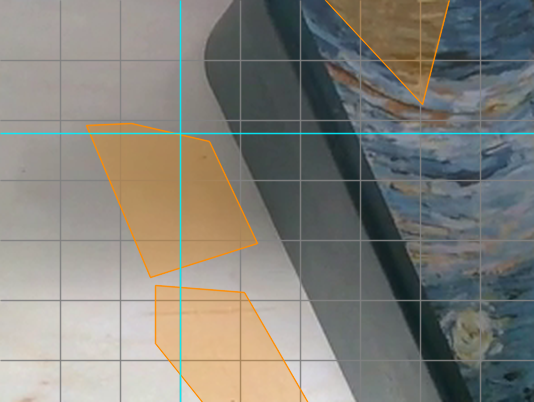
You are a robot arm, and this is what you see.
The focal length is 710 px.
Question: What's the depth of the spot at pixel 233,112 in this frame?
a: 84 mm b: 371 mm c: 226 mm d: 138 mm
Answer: d

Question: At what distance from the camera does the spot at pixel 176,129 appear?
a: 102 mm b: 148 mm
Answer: b

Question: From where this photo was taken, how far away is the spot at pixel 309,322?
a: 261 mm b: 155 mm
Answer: b

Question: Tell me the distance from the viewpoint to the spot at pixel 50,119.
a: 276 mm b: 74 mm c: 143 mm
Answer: c

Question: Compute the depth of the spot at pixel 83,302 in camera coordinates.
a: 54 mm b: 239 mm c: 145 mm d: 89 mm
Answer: c

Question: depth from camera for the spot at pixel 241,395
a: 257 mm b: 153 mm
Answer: b

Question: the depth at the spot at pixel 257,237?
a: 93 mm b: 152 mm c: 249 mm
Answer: b

